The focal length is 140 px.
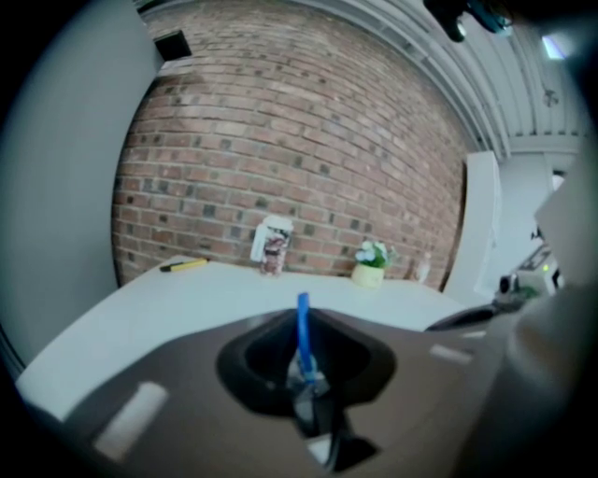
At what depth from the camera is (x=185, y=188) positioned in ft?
1.249

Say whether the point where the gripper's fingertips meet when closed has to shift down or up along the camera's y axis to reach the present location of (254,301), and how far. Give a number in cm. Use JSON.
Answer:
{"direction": "down", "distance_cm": 8.6}

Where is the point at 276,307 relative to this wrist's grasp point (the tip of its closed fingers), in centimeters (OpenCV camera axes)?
(-6.0, 9.7, 17.8)

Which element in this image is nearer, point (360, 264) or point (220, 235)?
point (220, 235)

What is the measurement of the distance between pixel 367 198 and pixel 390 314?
0.442m

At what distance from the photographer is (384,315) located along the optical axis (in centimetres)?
32.1

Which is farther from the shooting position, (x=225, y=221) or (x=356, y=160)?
(x=356, y=160)

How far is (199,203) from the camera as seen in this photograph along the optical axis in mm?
403

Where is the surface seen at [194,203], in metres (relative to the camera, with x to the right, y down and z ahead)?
(-0.349, -0.120, 0.399)

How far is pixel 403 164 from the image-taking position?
0.564m

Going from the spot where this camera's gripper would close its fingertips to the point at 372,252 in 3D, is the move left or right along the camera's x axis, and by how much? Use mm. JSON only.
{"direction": "right", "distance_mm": 248}

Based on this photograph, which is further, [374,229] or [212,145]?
[374,229]

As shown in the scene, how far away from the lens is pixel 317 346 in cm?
8.3

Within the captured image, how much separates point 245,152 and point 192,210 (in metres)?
0.260

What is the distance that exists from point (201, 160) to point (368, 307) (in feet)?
2.275

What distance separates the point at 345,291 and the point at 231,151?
0.596m

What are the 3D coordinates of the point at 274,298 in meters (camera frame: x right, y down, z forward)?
(-0.062, 0.144, 0.323)

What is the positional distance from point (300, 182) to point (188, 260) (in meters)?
0.455

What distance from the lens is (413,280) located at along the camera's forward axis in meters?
0.674

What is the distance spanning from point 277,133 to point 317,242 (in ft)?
1.369

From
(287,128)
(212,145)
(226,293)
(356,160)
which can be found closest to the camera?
(226,293)

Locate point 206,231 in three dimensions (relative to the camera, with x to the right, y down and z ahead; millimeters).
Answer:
(-317, -27, 425)

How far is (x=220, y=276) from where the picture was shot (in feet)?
1.154

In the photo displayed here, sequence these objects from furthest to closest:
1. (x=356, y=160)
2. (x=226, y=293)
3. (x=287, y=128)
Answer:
(x=356, y=160), (x=287, y=128), (x=226, y=293)

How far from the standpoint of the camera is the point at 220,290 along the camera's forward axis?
0.958ft

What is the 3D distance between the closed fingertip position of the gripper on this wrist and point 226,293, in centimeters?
26.1

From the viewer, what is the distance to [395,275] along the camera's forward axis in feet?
2.246
